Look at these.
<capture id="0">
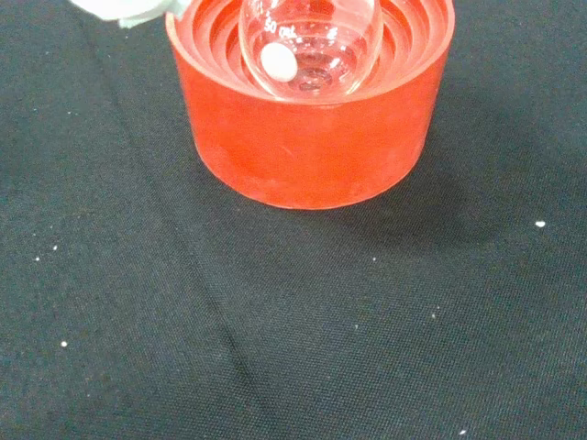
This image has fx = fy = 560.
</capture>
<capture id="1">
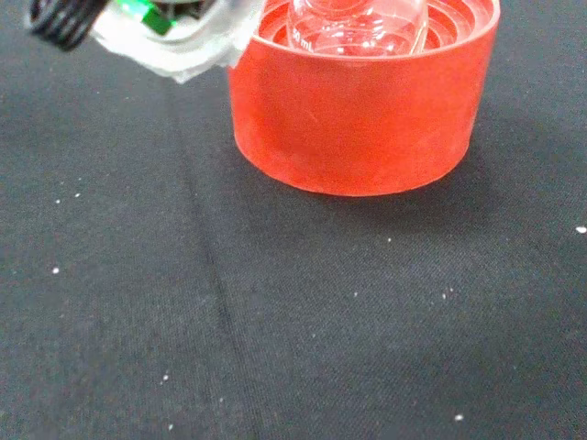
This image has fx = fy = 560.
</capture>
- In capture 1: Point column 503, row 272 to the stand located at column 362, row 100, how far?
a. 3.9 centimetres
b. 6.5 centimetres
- b.
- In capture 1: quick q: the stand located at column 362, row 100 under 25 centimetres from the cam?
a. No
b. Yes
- b.
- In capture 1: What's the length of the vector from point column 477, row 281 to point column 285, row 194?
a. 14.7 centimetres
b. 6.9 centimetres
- b.
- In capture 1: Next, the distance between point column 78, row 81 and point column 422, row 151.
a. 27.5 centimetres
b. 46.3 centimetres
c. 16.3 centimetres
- c.
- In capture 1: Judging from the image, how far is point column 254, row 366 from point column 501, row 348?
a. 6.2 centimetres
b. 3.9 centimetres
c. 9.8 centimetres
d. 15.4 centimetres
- a.
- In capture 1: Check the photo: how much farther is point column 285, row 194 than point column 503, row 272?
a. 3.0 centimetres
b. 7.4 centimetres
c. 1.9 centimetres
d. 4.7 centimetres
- a.
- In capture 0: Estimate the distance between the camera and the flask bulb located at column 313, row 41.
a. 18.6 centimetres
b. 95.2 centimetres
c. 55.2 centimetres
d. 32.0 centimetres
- a.
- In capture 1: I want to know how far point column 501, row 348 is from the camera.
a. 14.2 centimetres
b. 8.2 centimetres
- a.
